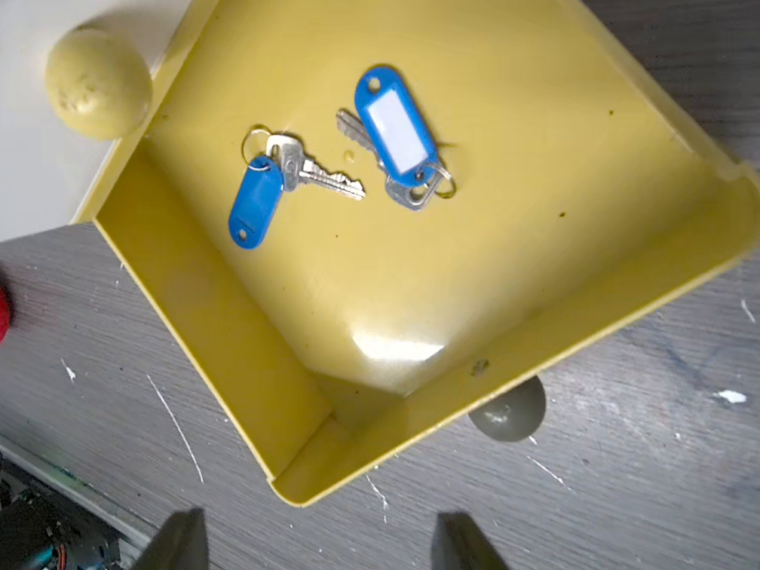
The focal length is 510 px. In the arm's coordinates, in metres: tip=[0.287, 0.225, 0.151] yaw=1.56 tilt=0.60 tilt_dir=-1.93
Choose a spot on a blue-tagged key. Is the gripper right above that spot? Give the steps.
Blue-tagged key: at (261, 188)
Spot straight below the gripper: (515, 299)
Offset right in the picture: about -0.123 m
Offset up in the picture: about 0.033 m
Picture right, in the arm's axes = (cos(yaw), sin(yaw)) = (cos(1.56), sin(1.56)) = (0.011, 1.000)
Picture up, in the arm's axes = (-sin(yaw), cos(yaw)) = (-1.000, 0.011)
Move = offset right * picture right + offset up * picture up = -0.123 * (0.011, 1.000) + 0.033 * (-1.000, 0.011) = (-0.034, -0.123) m
Goal = tip + move = (0.287, 0.225) + (-0.034, -0.123) = (0.253, 0.102) m
Length of the move = sqrt((-0.034)^2 + (-0.123)^2) = 0.128 m
Lined up (within 0.02 m)? 0.128 >= 0.02, so no
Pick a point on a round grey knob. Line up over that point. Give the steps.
Round grey knob: at (513, 414)
Spot straight below the gripper: (515, 299)
Offset right in the picture: about 0.011 m
Offset up in the picture: about -0.025 m
Picture right, in the arm's axes = (cos(yaw), sin(yaw)) = (cos(1.56), sin(1.56)) = (0.011, 1.000)
Picture up, in the arm's axes = (-sin(yaw), cos(yaw)) = (-1.000, 0.011)
Move = offset right * picture right + offset up * picture up = 0.011 * (0.011, 1.000) + (-0.025) * (-1.000, 0.011) = (0.025, 0.011) m
Goal = tip + move = (0.287, 0.225) + (0.025, 0.011) = (0.312, 0.236) m
Length of the move = sqrt(0.025^2 + 0.011^2) = 0.027 m
Already lined up (within 0.02 m)? 0.027 >= 0.02, so no
